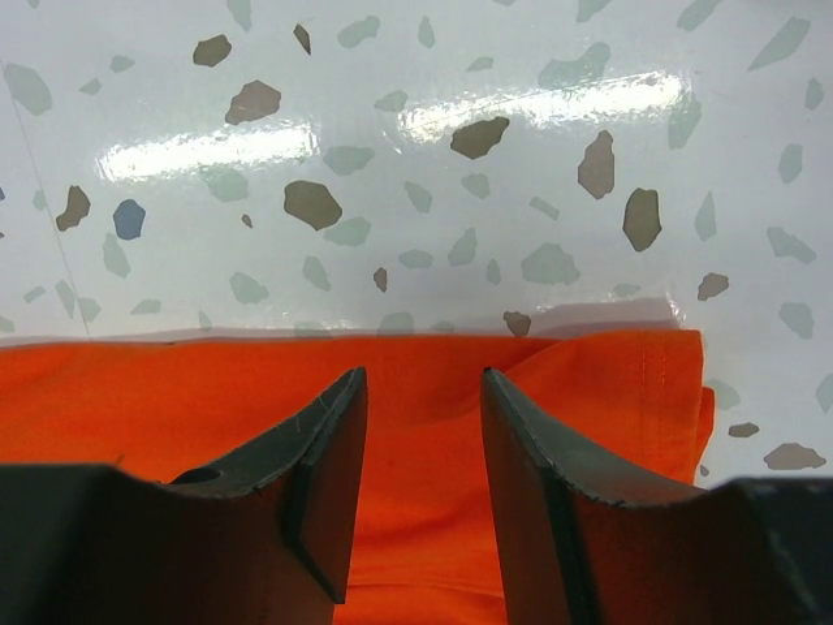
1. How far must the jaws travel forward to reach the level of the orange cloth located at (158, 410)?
1.8 cm
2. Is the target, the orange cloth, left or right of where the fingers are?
Left
